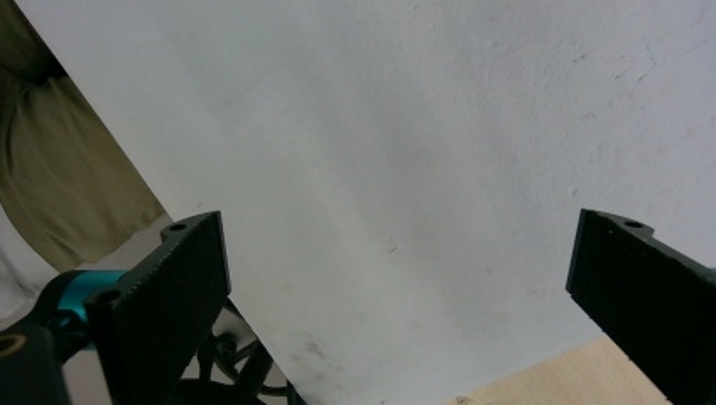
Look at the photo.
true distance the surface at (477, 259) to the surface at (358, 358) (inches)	4
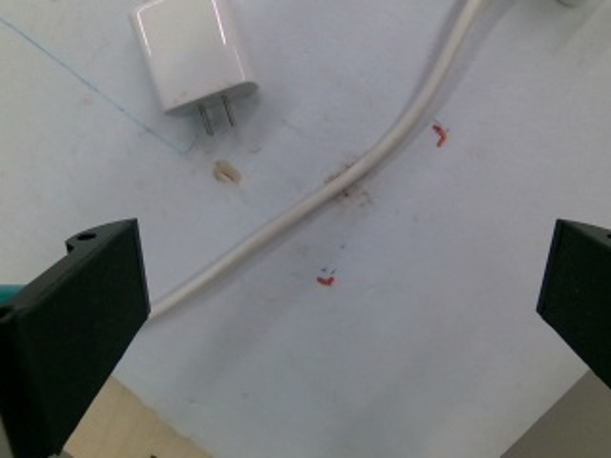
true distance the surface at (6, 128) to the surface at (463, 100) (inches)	10
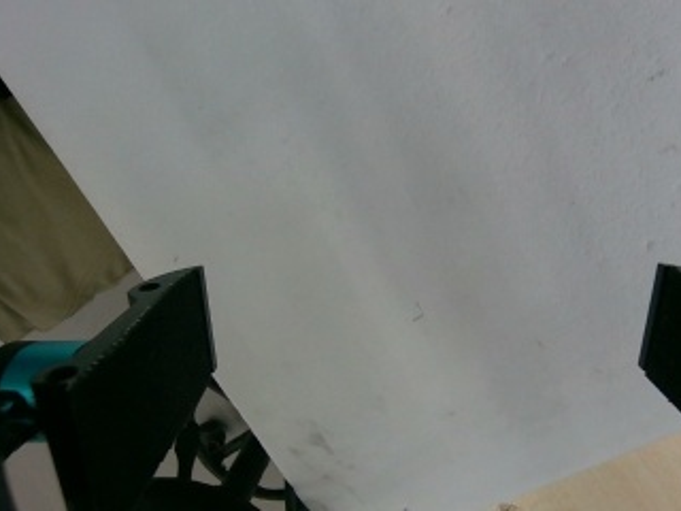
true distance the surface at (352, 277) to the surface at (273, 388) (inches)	3
